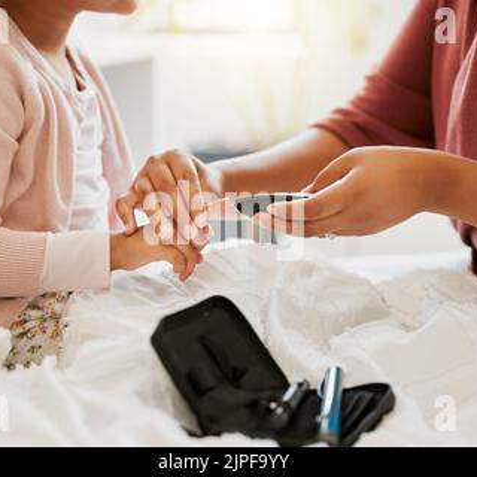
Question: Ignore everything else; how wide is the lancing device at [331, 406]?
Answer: 16 millimetres.

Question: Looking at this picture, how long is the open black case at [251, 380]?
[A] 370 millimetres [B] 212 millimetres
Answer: B

